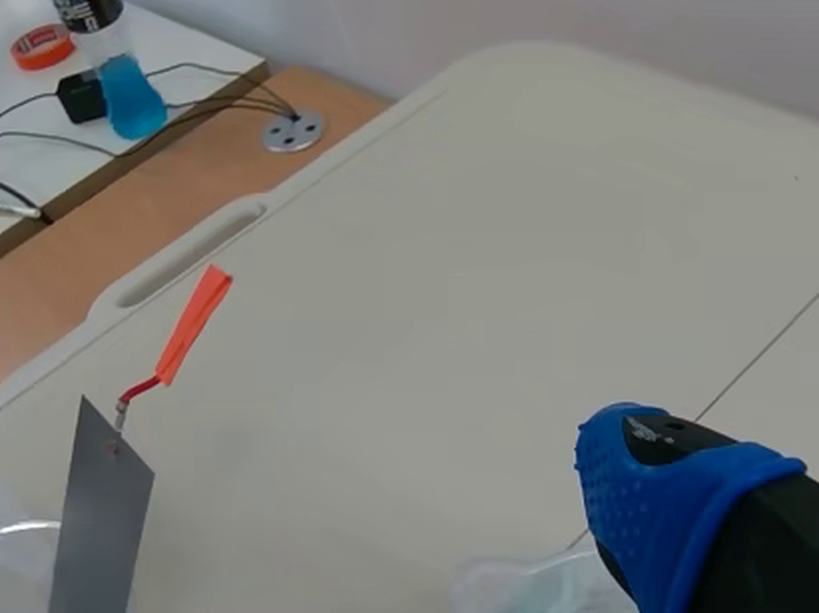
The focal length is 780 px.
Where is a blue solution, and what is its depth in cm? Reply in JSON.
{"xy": [136, 108], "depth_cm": 91.6}
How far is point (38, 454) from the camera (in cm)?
37.6
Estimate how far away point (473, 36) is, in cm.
72.8
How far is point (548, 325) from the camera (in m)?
0.359
